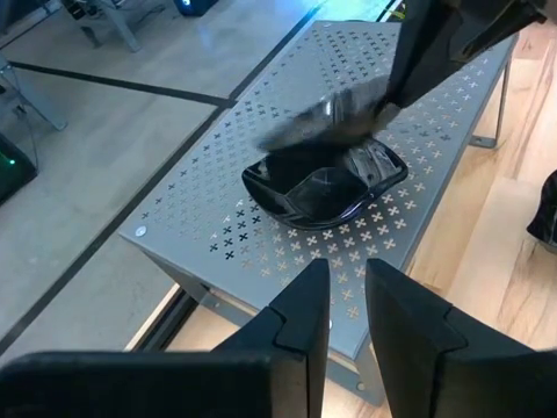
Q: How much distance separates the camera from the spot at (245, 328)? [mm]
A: Estimated at 67 millimeters.
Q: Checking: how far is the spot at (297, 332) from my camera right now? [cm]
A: The spot at (297, 332) sits about 6.4 centimeters away.
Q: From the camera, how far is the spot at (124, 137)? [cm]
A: That's 240.4 centimeters.
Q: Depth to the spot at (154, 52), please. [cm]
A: About 307.1 centimeters.
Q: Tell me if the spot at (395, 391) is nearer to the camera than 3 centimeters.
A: No
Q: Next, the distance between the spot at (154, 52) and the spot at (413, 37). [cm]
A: Roughly 328.2 centimeters in a straight line.
